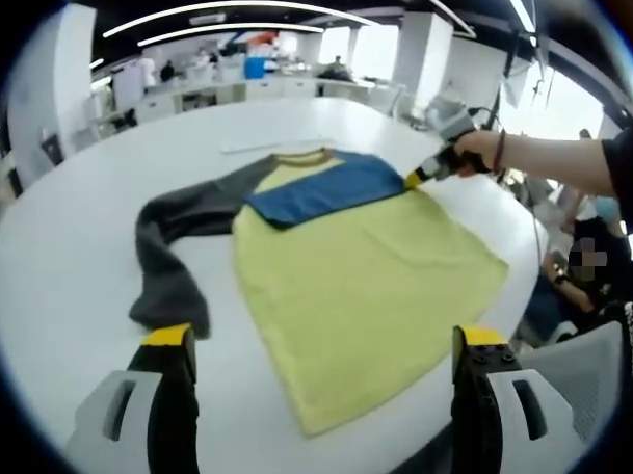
What depth would a depth sensor at the camera report for the spot at (427, 98)? Report lengths in inches. Leave out the unit.
128.7
Please estimate how far the spot at (236, 198) lies from the spot at (427, 98). Report lengths in inches. Leave out the unit.
179.6
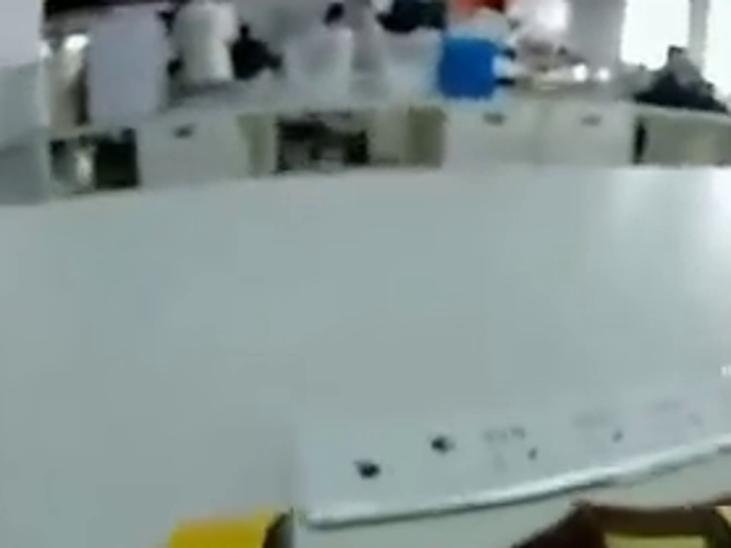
What depth would a depth sensor at the camera report for the spot at (365, 87)? Report lengths in inches. Leave out the unit.
80.3
Please estimate how far the spot at (336, 465) lies from the spot at (517, 66). Report lengths in inches. Leave out the unit.
211.5
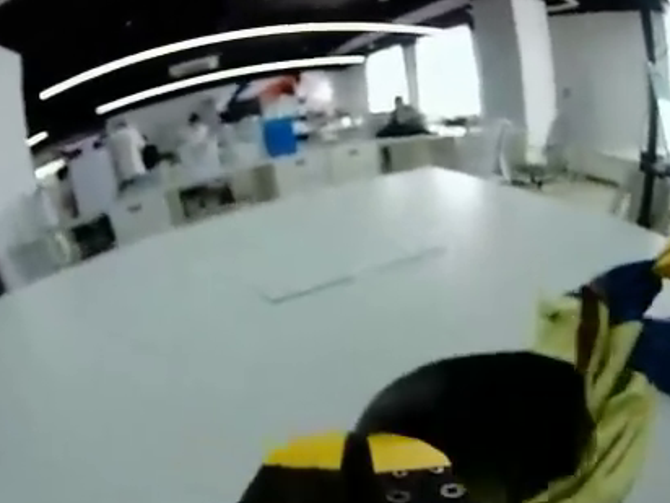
What depth would a depth sensor at the camera report for the spot at (135, 492)? Report lengths in inches. Leave out the unit.
7.9
Please estimate how far the spot at (412, 230) lies from the spot at (135, 492). Report lengths in inches. Leave out the unit.
23.4
